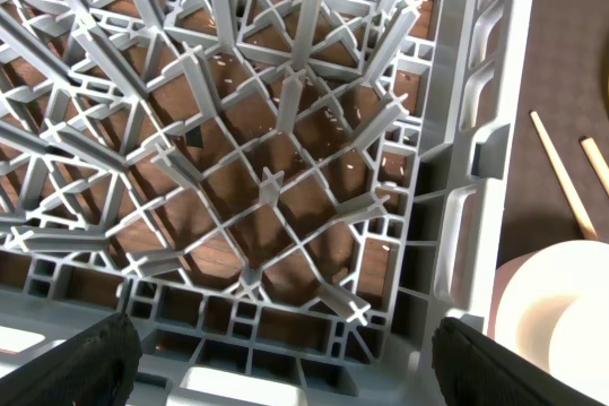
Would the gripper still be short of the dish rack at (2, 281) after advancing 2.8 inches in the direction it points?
Yes.
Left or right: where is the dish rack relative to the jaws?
Left.
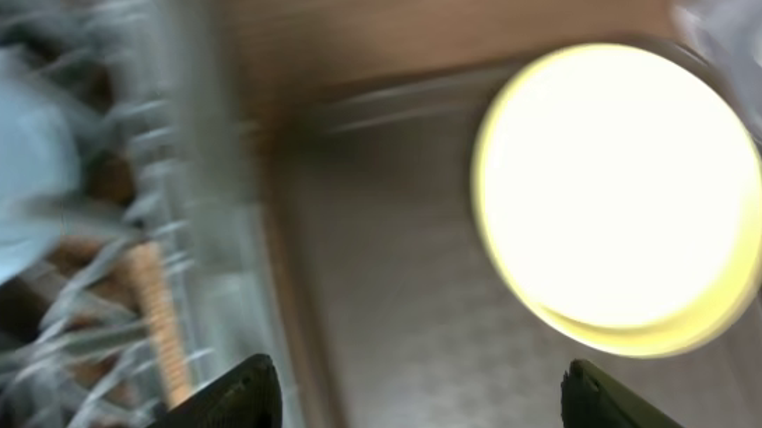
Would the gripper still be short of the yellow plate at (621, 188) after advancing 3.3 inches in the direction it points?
Yes.
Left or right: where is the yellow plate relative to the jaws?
Right.
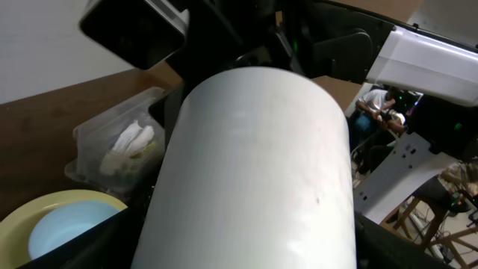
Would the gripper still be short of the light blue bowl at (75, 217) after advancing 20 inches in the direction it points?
No.
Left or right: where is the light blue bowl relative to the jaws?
Left.
